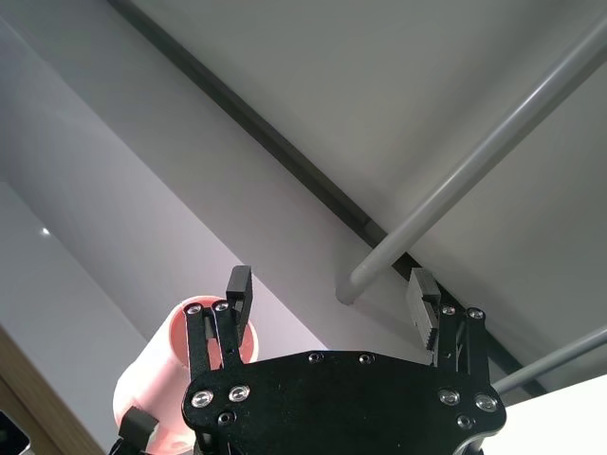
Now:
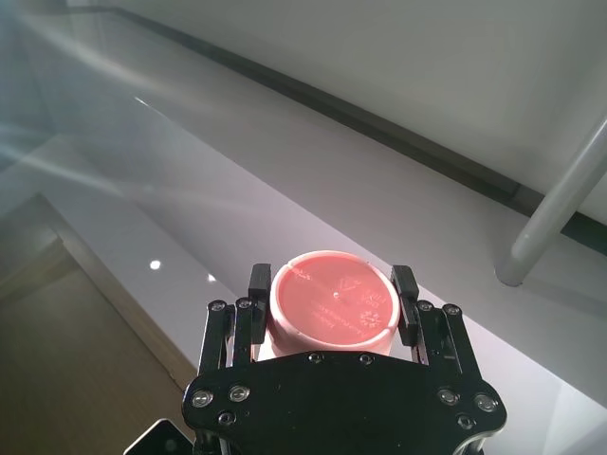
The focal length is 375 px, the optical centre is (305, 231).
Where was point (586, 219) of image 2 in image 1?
[409, 258]
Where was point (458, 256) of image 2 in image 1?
[310, 271]
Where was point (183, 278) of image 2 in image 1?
[16, 235]
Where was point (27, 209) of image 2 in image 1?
out of view
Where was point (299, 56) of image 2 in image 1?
[206, 39]
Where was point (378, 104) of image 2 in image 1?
[272, 114]
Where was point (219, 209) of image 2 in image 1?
[82, 171]
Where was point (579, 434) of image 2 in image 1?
hidden
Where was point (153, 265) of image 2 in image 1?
out of view
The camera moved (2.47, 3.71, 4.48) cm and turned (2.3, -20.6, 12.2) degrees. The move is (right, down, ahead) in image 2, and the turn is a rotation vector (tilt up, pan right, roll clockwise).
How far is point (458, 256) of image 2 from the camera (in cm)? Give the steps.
In image 1: (310, 271)
Lens distortion: small
With the camera's turn undone = (310, 271) rotated by (-2.3, 20.6, -12.2) degrees = (462, 273)
Shift in y = 273 - 256 = 17 px
Pixels from centre = 273 - 231 = 42 px
Depth = (focal length * move down - pixels from centre * move ahead) / shift = (375 * 3.71 - 42 * 4.48) / 17 = (1391.25 - 188.16) / 17 = 1203.09 / 17 = 70.8 cm
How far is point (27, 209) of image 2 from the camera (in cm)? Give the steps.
In image 1: out of view, so can't triangulate
Depth: about 149.6 cm
